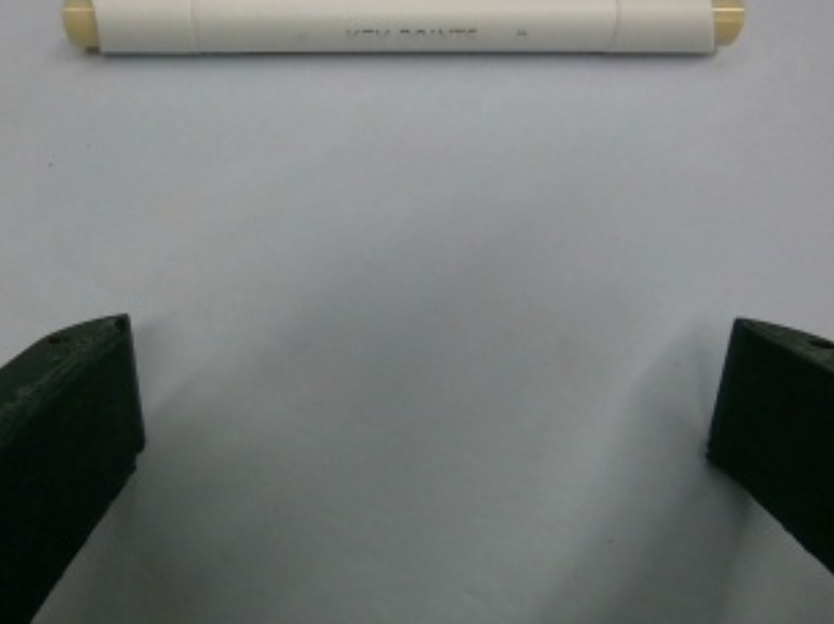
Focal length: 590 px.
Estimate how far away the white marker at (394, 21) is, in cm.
12.9
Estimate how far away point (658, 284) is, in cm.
11.1
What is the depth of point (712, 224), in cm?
11.7
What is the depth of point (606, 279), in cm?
11.1
